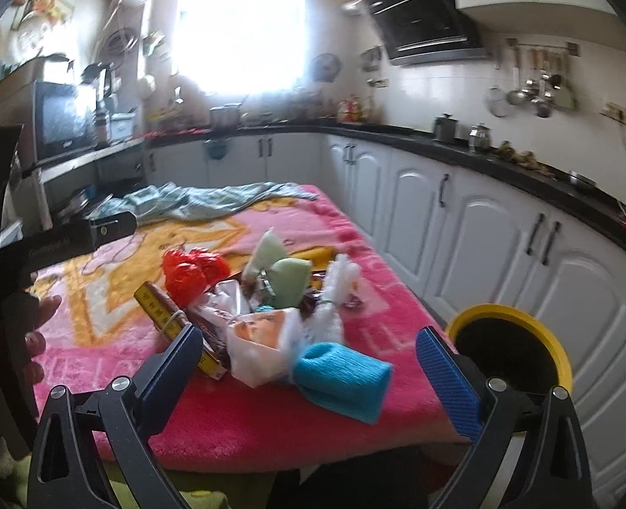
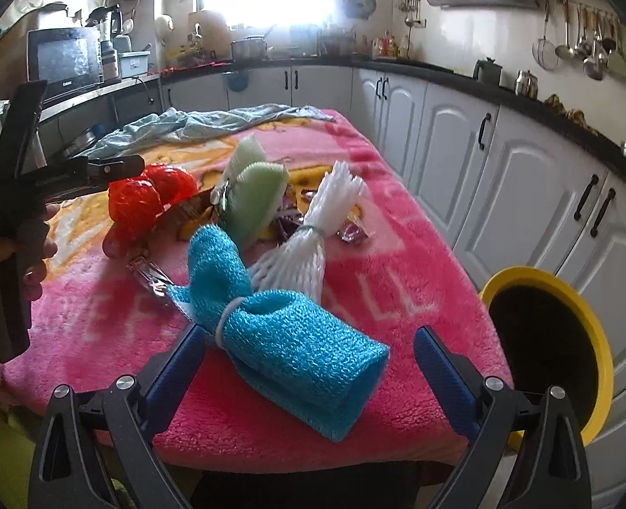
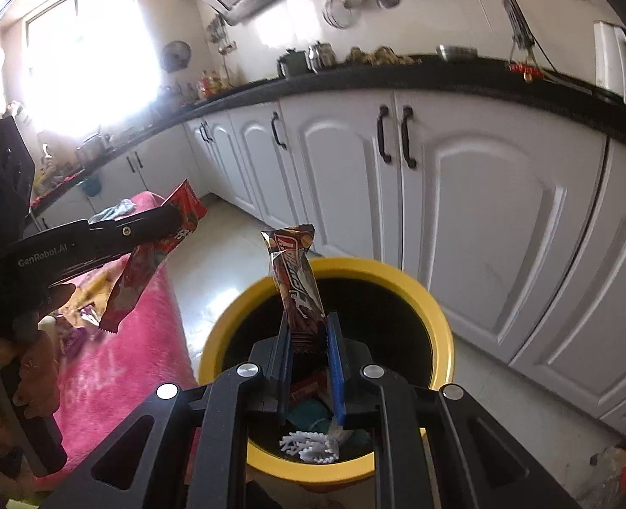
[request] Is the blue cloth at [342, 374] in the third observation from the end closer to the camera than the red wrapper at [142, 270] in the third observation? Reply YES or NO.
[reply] NO
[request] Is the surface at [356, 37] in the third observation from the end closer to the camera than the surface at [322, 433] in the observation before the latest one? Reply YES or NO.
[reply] NO
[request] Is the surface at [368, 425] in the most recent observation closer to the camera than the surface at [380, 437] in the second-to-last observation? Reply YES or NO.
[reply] YES
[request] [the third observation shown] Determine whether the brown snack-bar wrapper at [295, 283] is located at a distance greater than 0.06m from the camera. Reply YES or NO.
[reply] YES
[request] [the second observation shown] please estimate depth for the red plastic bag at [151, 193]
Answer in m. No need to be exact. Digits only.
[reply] 0.2
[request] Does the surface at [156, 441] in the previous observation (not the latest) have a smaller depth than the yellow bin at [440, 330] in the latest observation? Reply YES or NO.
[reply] YES
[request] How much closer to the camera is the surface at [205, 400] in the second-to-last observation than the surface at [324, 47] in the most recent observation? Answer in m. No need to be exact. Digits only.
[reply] 0.6
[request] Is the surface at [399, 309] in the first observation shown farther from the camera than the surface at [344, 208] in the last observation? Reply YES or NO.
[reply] NO
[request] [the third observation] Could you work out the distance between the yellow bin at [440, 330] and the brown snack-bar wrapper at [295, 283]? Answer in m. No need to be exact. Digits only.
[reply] 0.2
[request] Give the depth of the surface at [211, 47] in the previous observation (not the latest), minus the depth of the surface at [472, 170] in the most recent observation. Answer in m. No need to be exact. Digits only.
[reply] 1.0
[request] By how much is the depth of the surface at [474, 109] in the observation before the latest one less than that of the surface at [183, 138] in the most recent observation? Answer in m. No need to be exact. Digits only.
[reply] 0.9
